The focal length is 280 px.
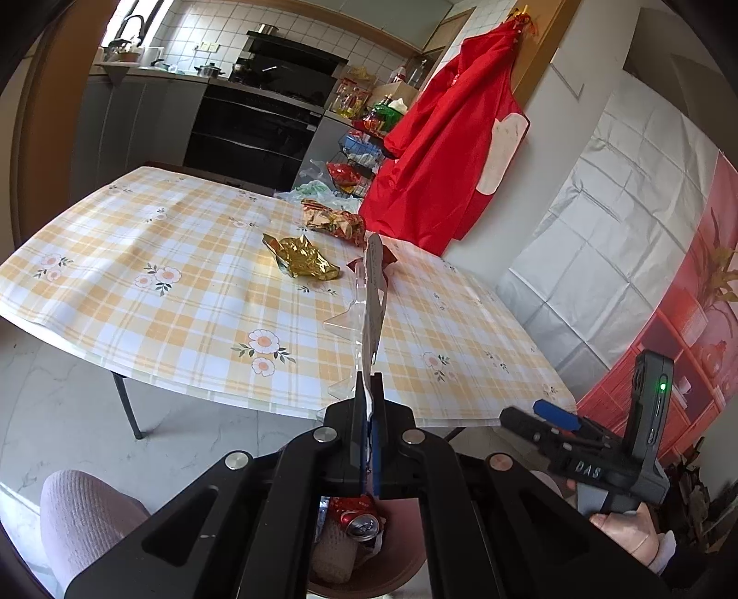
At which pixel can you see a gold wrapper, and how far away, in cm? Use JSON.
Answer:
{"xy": [302, 261], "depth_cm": 48.4}

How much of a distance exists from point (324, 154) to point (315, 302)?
1.782m

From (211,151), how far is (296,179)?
2.330ft

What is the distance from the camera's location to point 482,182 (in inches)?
28.51

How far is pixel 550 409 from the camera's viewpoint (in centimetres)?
24.4

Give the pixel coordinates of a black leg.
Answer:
[127, 406]

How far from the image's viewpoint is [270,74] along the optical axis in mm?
1569

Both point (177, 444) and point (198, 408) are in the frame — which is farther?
point (198, 408)

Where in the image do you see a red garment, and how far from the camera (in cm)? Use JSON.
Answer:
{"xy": [443, 152], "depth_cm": 68.3}

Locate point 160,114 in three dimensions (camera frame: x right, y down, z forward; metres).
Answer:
(-1.484, -1.382, 1.269)

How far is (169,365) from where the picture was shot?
9.22 inches

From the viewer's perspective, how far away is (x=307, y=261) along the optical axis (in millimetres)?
492

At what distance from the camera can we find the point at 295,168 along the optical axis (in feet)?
6.178

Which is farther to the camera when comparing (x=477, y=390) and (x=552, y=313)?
(x=552, y=313)

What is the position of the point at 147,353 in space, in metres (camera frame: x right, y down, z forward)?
(-0.229, 0.049, 0.228)

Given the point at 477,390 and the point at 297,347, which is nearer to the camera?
the point at 297,347

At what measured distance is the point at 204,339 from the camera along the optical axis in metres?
0.281

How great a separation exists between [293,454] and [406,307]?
0.496m

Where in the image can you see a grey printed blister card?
(374, 300)

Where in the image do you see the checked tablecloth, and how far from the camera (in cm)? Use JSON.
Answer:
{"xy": [162, 286], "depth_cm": 30.1}

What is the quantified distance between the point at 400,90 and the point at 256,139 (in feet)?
3.458

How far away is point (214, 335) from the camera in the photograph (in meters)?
0.293
